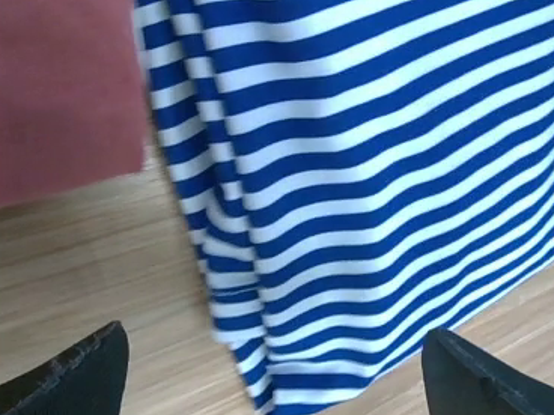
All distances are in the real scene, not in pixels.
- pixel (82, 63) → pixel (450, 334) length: 11 centimetres.
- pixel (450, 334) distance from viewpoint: 14 centimetres.
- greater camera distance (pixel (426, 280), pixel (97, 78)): Pixel (426, 280).
